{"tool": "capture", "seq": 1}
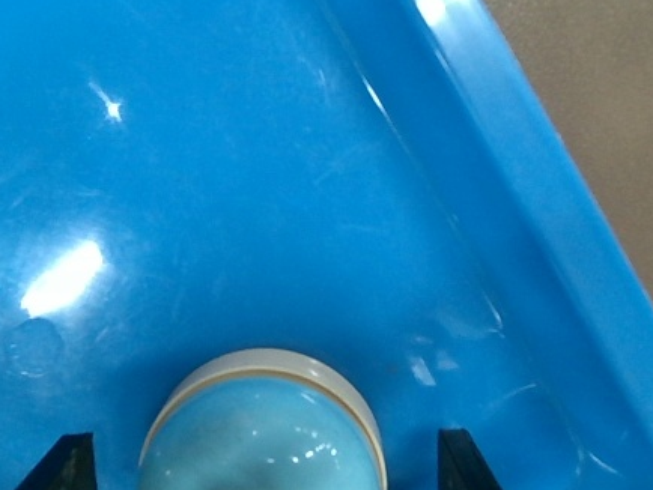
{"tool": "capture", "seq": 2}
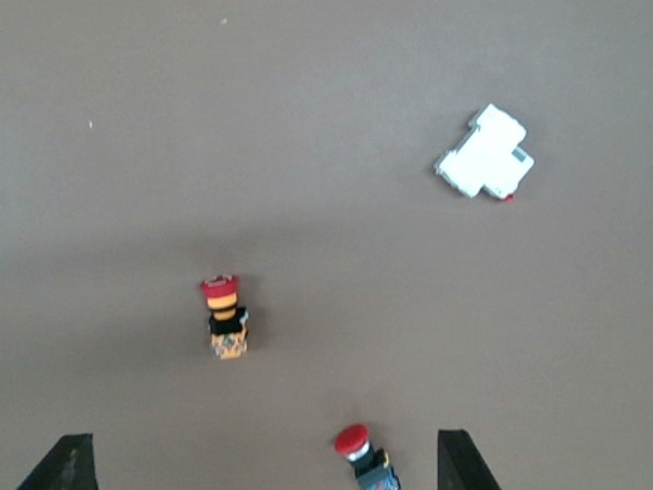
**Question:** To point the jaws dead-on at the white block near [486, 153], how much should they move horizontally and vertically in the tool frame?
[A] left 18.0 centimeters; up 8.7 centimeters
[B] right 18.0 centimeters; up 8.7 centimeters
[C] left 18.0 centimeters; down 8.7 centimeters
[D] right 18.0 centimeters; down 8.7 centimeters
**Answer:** [B] right 18.0 centimeters; up 8.7 centimeters

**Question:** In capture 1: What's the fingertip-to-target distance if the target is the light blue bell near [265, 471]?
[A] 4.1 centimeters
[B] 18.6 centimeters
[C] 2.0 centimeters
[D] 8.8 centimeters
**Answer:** [A] 4.1 centimeters

